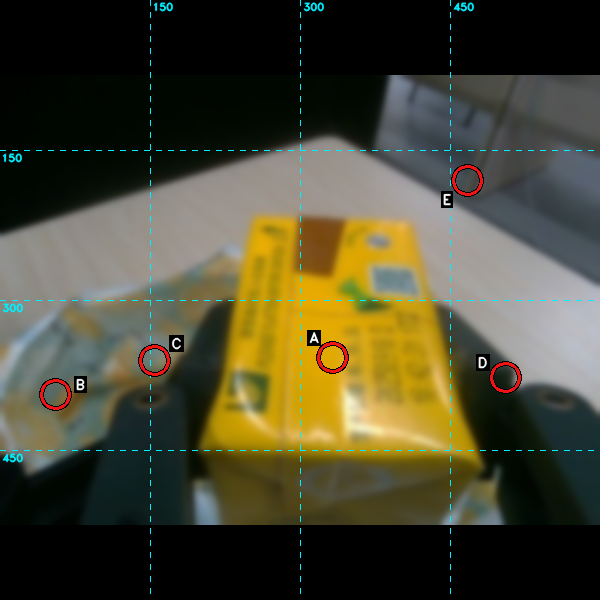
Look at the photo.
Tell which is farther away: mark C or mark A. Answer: mark C
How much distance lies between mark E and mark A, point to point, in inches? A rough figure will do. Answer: 73 in
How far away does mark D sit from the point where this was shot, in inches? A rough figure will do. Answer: 3 in
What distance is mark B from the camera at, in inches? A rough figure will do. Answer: 11 in
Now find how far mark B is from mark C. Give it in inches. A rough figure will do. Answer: 3 in
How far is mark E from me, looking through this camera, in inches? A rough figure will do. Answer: 68 in
